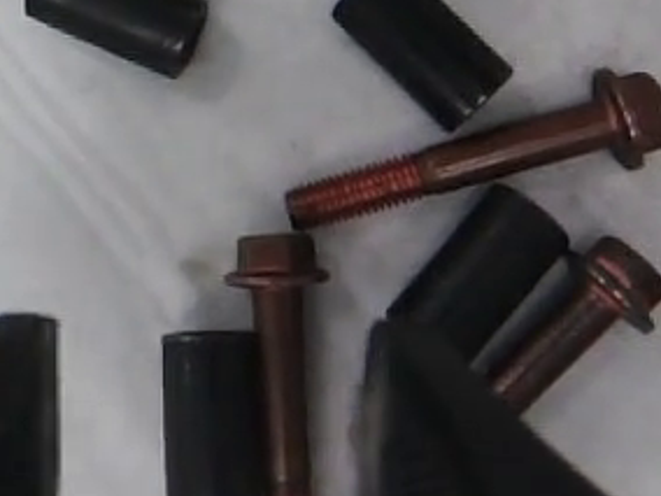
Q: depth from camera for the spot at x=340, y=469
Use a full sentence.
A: Seen from the camera, the spot at x=340, y=469 lies at a depth of 23.2 centimetres.
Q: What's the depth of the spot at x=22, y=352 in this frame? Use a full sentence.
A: The picture puts the spot at x=22, y=352 at a depth of 10.4 centimetres.
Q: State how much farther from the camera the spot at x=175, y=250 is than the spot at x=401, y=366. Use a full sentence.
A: With the spot at x=401, y=366 set to zero depth, the spot at x=175, y=250 sits at 12.5 centimetres.
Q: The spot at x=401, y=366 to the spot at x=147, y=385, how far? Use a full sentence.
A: The actual distance between the spot at x=401, y=366 and the spot at x=147, y=385 is close to 13.2 centimetres.
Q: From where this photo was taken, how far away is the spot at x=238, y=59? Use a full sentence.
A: From the lens, the spot at x=238, y=59 is about 23.3 centimetres away.
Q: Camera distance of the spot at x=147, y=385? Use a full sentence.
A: In this image, the depth of the spot at x=147, y=385 is roughly 23.0 centimetres.
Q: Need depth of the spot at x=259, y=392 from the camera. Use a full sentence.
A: The spot at x=259, y=392 is at a depth of 22.3 centimetres.
